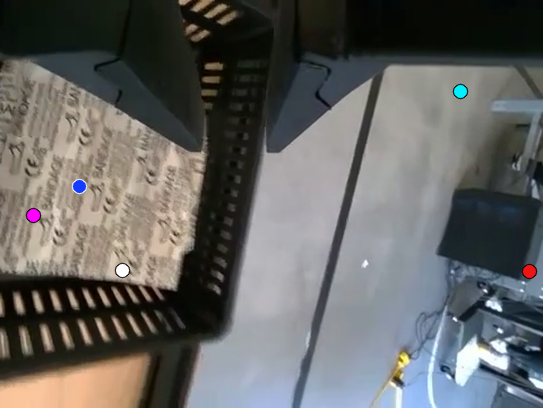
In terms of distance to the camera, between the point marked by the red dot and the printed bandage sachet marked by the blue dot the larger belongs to the point marked by the red dot.
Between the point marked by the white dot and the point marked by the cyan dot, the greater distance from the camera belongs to the point marked by the cyan dot.
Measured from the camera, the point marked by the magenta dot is 15.0 cm away.
